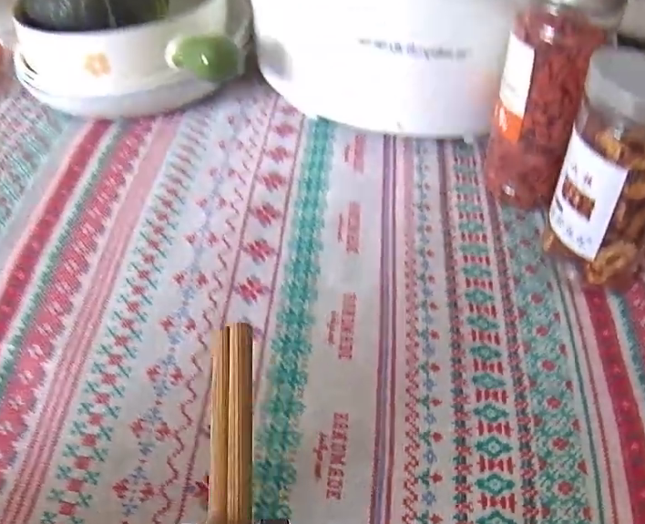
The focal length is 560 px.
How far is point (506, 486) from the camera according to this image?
267 millimetres

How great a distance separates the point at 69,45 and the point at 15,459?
0.270 m

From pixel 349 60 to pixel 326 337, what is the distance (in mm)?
182

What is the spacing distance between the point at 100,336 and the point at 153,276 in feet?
0.154

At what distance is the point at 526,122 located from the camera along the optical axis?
0.368 meters

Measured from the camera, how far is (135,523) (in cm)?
24.5

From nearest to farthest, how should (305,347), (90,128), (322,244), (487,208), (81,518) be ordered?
(81,518)
(305,347)
(322,244)
(487,208)
(90,128)

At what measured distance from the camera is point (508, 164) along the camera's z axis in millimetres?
394

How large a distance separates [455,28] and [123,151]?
226 millimetres

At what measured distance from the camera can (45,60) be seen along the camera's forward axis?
16.32 inches

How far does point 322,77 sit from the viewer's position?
42.6 cm

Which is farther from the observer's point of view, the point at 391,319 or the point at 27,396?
the point at 391,319

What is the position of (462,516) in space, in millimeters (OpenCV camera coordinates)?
(60, 101, 256)

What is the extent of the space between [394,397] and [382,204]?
5.44 inches

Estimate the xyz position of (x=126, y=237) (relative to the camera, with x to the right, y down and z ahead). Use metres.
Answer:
(-0.110, -0.015, 0.368)

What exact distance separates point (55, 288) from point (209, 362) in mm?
100

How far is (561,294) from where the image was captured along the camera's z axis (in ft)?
1.162

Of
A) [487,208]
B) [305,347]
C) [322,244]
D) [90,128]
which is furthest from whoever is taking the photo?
[90,128]

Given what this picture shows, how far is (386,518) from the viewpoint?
254mm

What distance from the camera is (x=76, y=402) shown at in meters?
0.287

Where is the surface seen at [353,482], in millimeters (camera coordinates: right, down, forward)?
(14, 90, 266)

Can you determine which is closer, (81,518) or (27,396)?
(81,518)

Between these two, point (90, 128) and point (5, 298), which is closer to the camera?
point (5, 298)
